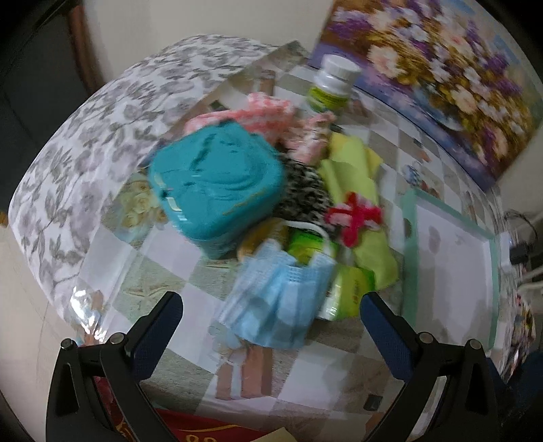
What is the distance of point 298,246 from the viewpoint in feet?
0.604

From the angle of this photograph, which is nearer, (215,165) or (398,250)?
(215,165)

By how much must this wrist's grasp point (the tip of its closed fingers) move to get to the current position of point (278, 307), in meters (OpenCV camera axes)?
(0.006, 0.019, 0.014)

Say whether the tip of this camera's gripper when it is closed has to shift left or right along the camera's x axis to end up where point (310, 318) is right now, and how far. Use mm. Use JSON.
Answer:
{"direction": "right", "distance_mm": 31}

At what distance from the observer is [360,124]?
29.8cm

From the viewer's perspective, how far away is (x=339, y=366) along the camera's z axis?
170mm

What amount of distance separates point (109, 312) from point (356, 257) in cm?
26.1

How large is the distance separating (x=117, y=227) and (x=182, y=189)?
12.7cm

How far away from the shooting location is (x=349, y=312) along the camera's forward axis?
157 mm

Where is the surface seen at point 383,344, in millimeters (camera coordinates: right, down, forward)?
(52, 51, 75)

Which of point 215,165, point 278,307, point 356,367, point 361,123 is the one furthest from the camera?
point 361,123

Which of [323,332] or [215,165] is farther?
[323,332]

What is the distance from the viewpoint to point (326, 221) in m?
0.186

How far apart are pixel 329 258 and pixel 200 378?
0.154m

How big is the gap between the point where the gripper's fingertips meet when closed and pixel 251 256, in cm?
3.0

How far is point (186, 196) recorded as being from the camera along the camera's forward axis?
0.117 metres

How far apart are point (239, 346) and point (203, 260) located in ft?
0.285

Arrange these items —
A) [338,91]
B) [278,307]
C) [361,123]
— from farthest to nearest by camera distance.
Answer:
[361,123], [338,91], [278,307]

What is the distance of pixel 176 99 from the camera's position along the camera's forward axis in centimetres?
26.1

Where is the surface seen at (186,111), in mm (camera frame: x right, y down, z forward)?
(-126, -182, 253)

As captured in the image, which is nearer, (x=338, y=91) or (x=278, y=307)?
(x=278, y=307)

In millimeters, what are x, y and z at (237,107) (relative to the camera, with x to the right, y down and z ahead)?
(-48, -181, 260)

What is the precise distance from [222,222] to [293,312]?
0.080m

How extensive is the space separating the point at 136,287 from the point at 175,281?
4.4 centimetres

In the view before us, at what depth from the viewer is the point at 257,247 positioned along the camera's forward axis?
159mm

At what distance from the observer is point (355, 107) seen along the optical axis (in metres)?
0.316

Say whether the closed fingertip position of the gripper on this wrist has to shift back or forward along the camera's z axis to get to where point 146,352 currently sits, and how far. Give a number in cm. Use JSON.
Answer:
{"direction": "back", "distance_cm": 6.8}
